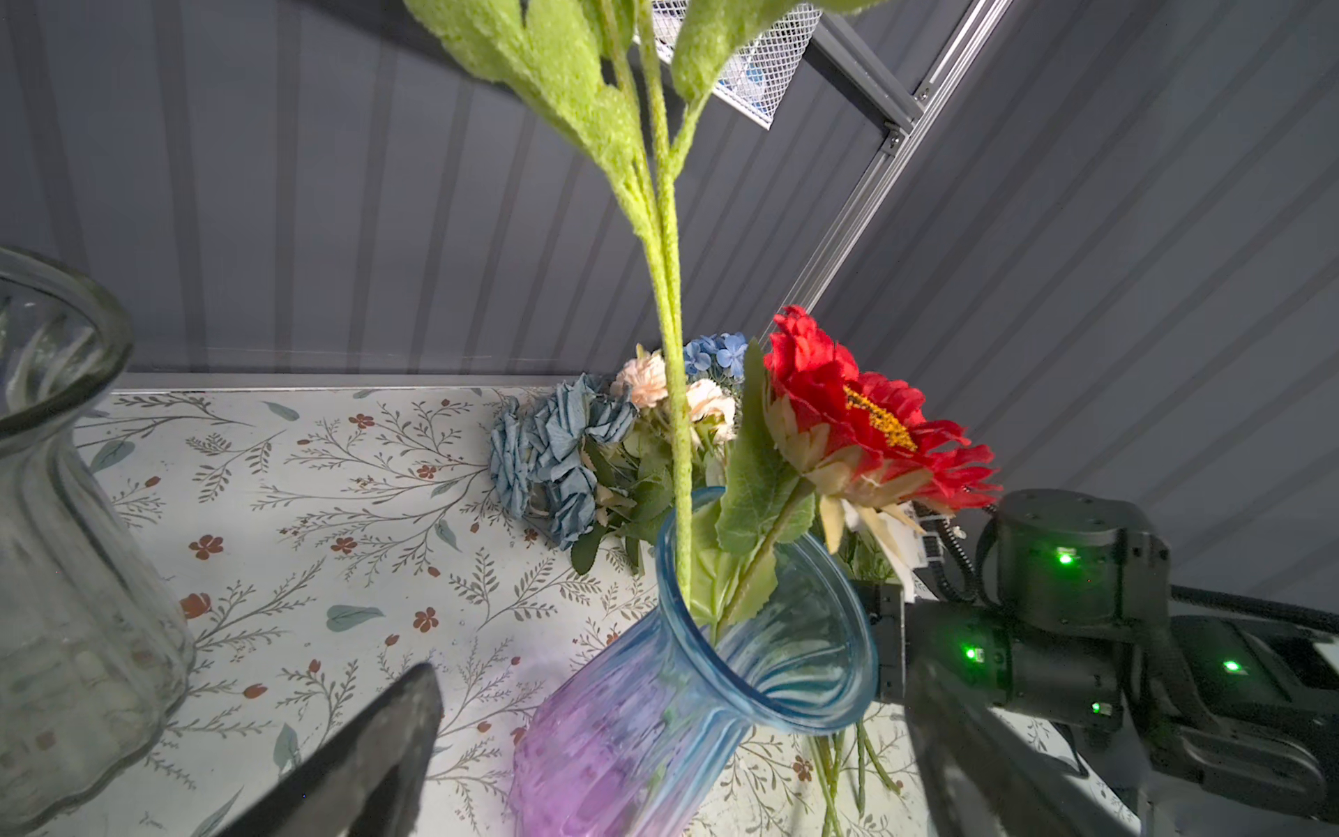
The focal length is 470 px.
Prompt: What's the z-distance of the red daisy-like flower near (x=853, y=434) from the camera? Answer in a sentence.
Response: I'd estimate 14.0 cm.

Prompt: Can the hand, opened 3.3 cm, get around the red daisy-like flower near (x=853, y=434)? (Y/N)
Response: N

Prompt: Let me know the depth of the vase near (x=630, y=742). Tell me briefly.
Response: Looks like 20.6 cm.

